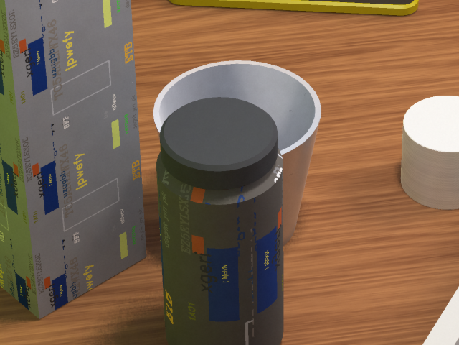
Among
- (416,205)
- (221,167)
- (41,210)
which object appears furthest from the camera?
(416,205)

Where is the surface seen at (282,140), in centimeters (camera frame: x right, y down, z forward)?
(2.9, -1.7, 110.5)

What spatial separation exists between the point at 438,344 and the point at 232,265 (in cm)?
10.8

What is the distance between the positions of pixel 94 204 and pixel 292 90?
0.127 metres

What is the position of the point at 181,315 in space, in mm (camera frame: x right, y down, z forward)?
(-23, 70, 1001)

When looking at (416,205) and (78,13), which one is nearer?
(78,13)

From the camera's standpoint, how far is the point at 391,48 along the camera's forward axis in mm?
1232

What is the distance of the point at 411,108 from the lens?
3.674 ft

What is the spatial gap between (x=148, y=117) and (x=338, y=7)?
15.2 centimetres

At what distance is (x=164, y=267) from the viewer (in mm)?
997

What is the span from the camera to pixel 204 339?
1.003 metres

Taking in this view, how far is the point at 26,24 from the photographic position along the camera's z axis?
94.5 centimetres

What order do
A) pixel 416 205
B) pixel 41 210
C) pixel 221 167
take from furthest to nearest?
pixel 416 205 → pixel 41 210 → pixel 221 167

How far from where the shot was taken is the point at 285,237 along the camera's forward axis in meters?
1.091

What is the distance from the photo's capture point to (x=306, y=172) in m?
1.071

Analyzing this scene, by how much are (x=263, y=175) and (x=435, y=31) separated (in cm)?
32.6

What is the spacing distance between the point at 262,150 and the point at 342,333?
141mm

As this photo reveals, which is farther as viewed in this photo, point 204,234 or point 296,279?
point 296,279

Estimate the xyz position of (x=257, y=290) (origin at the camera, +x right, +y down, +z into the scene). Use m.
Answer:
(0.013, 0.057, 0.988)

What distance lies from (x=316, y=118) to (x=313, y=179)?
0.089m

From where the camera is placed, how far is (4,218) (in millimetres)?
1033

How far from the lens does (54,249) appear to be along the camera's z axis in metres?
1.035

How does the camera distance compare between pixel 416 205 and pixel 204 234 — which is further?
pixel 416 205
